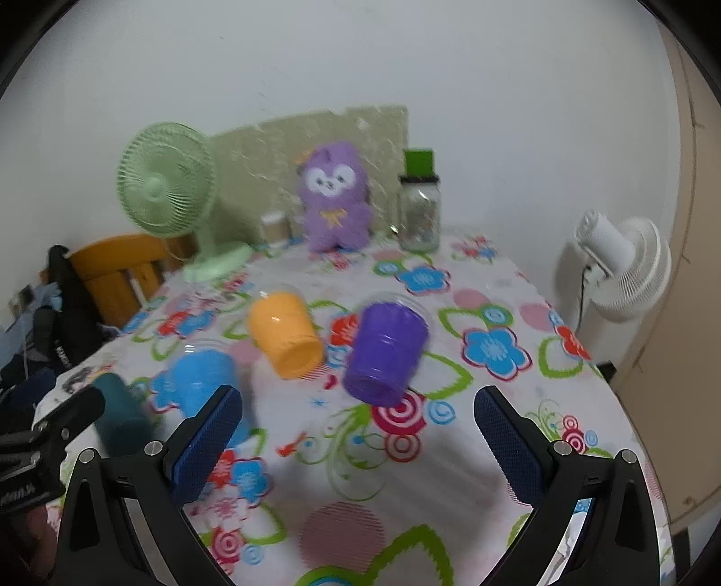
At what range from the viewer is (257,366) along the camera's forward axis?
28.9 centimetres

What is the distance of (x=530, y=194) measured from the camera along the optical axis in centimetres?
54.7

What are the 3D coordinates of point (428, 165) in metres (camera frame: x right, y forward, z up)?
(0.119, 0.411, 0.239)

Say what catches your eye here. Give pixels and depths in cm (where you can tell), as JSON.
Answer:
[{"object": "orange cup", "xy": [286, 334], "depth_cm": 25.0}, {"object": "purple cup", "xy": [385, 354], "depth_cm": 21.6}, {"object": "white fan", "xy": [627, 266]}]

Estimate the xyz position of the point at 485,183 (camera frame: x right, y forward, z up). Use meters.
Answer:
(0.294, 0.544, 0.288)

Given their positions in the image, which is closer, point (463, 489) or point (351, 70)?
point (463, 489)

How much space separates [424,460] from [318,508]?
88 mm

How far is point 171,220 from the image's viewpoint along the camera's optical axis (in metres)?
0.392

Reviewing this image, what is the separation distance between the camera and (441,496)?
6.28 inches

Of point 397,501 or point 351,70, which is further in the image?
point 351,70

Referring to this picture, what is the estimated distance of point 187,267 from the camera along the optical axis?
20.41 inches

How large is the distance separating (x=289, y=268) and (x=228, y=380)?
30.9 cm

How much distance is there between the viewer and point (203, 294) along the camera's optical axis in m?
0.448

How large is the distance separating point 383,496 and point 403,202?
439 millimetres

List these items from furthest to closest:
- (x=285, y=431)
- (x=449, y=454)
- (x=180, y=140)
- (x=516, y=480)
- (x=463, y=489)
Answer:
1. (x=180, y=140)
2. (x=285, y=431)
3. (x=449, y=454)
4. (x=463, y=489)
5. (x=516, y=480)

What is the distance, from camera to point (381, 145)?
20.14 inches

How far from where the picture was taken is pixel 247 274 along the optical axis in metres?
0.493

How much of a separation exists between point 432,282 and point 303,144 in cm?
39.8
